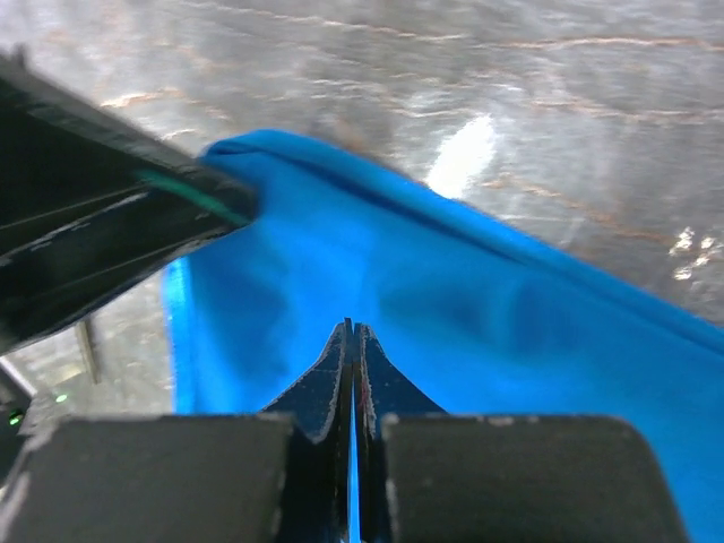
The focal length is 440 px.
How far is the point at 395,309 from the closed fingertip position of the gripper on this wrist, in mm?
18

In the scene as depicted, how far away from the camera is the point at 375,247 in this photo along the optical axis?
152 millimetres

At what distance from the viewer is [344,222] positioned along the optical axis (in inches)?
6.06

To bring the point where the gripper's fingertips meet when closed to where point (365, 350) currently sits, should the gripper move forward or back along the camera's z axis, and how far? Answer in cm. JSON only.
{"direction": "back", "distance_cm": 3.3}

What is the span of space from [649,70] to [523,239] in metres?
0.053

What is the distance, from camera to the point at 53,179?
0.351 feet

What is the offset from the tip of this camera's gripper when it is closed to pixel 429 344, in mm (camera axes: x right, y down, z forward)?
(26, 4, 5)

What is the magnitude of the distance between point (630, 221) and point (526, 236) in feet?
0.091

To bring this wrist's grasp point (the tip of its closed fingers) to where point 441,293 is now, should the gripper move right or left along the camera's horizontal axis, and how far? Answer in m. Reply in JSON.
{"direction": "right", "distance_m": 0.029}

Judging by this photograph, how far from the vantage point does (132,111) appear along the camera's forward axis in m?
0.212

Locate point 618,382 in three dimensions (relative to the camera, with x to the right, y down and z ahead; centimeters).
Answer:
(7.5, 3.2, 12.7)

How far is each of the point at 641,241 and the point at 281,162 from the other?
0.114 meters

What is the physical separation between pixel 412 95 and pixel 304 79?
0.043 m

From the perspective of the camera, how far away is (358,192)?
154 mm

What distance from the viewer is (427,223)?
147mm

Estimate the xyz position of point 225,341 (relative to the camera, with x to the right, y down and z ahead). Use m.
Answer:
(-0.057, 0.029, 0.186)

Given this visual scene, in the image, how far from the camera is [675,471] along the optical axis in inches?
5.04

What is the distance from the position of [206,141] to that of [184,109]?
1.8cm

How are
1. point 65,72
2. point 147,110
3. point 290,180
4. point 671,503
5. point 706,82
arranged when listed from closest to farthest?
point 671,503
point 706,82
point 290,180
point 147,110
point 65,72

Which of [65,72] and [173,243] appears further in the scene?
[65,72]

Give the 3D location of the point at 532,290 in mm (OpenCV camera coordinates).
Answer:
(52, 5, 132)

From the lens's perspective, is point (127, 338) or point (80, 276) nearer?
point (80, 276)

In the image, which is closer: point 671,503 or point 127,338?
point 671,503

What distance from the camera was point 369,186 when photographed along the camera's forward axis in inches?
5.98

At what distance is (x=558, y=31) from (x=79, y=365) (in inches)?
14.31

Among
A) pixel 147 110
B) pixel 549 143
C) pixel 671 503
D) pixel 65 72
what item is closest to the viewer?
pixel 671 503

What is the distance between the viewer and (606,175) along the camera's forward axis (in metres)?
0.119
